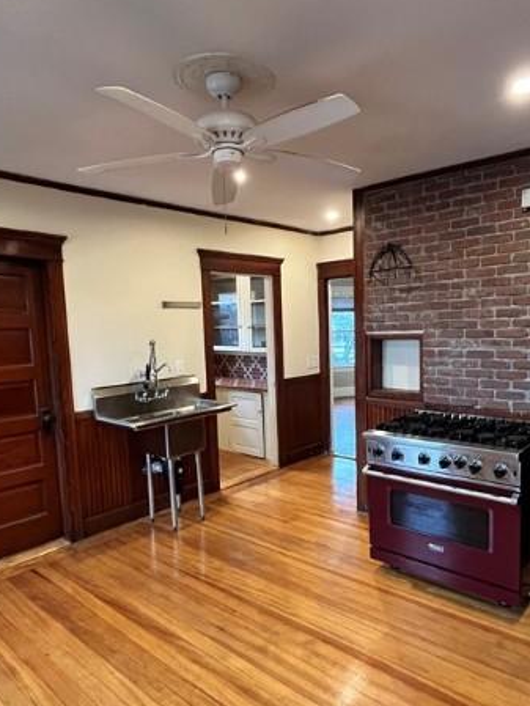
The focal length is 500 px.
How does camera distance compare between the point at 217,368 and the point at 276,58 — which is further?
the point at 217,368

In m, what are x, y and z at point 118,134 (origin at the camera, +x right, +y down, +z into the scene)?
(-0.77, -1.17, 2.83)

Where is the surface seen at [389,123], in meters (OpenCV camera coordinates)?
(0.68, -1.22, 2.68)

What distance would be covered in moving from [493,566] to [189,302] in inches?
127

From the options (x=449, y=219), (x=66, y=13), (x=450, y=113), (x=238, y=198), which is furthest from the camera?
(x=238, y=198)

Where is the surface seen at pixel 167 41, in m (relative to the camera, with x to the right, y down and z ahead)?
(-0.34, -1.13, 1.93)

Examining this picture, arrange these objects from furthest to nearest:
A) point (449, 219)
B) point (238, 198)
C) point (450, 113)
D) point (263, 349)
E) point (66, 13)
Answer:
point (263, 349) → point (238, 198) → point (449, 219) → point (450, 113) → point (66, 13)

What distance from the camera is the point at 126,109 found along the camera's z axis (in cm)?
248

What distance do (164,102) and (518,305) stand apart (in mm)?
2418

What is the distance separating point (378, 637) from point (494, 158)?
3005 millimetres

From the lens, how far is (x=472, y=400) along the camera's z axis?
11.2 feet

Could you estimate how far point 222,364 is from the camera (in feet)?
20.9

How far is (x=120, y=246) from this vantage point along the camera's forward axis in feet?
13.6

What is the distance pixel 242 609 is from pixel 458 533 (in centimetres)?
129

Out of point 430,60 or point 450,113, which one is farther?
point 450,113

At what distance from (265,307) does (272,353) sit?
51cm

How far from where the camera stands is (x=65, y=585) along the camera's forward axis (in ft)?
10.4

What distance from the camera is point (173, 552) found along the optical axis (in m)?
3.55

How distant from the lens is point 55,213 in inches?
149

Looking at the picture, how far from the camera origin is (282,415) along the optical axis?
17.9 ft

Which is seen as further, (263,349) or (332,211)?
(263,349)

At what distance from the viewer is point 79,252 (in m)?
3.91

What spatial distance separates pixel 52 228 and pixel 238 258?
5.73ft
